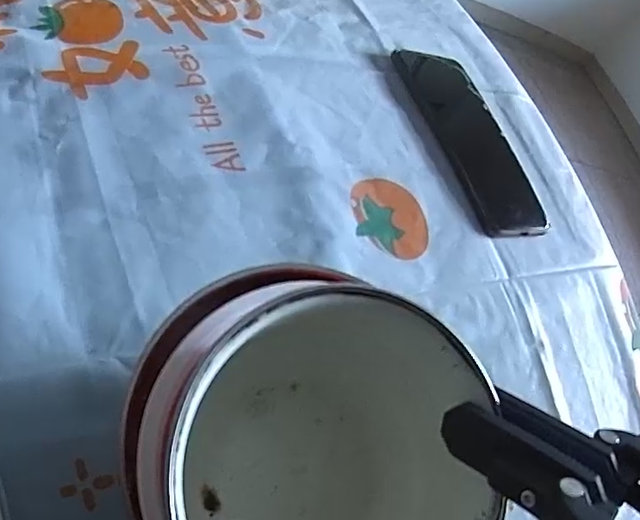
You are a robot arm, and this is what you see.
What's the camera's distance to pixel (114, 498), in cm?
17 cm.
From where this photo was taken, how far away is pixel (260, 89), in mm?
309 mm.
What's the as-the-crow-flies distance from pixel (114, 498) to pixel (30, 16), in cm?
29 cm.
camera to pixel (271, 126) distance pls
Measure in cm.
30 cm.
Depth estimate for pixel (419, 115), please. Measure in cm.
37 cm.
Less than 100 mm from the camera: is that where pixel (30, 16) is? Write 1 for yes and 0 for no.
0
